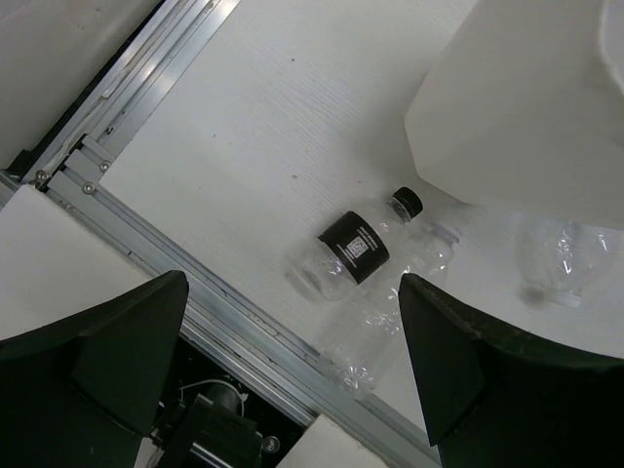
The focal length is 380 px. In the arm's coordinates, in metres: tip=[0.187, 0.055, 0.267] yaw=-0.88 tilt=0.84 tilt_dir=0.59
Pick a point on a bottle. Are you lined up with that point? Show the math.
Bottle: at (358, 243)
Where the gripper would land if lowered vertically: (276, 242)
Gap right in the picture: about 0.074 m
Gap up in the picture: about 0.002 m
Picture right, in the arm's axes = (cos(yaw), sin(yaw)) = (cos(-0.88), sin(-0.88)) = (0.637, -0.771)
Picture up, in the arm's axes = (-sin(yaw), cos(yaw)) = (0.771, 0.637)
Move = gap right * picture right + gap up * picture up = 0.074 * (0.637, -0.771) + 0.002 * (0.771, 0.637) = (0.049, -0.056) m
Goal = tip + move = (0.187, 0.055) + (0.049, -0.056) = (0.236, -0.001) m
Length of the move = sqrt(0.049^2 + (-0.056)^2) = 0.074 m
Lined up (within 0.02 m)? 0.074 >= 0.02, so no
